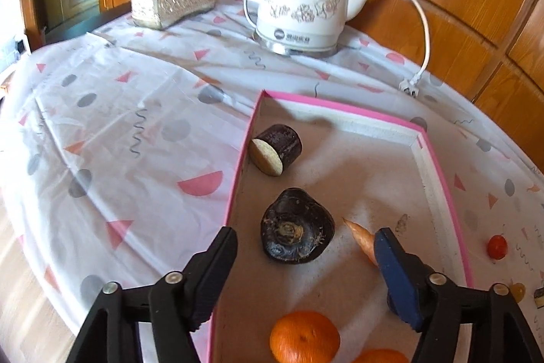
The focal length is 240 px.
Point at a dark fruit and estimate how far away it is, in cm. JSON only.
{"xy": [297, 228], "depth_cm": 14.5}
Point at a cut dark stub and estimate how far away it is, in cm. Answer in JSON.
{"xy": [278, 146], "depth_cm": 17.3}
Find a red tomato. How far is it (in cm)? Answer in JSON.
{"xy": [498, 245], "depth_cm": 19.6}
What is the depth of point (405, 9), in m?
0.34
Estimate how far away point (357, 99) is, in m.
0.27
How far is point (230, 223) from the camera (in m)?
0.14
